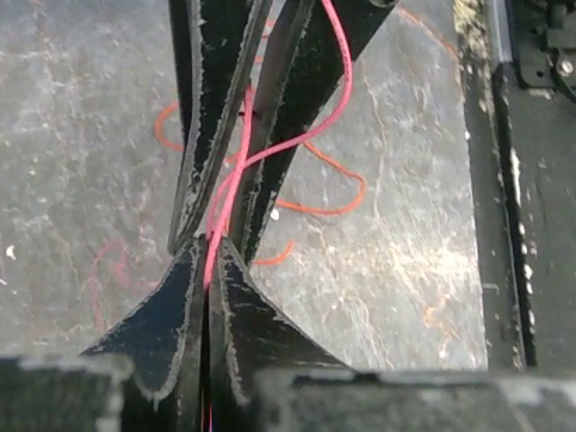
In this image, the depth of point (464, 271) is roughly 46.5 cm.
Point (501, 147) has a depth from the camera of 50.8 cm.
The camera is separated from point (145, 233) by 45.4 cm.
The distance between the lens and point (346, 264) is 46.1 cm.
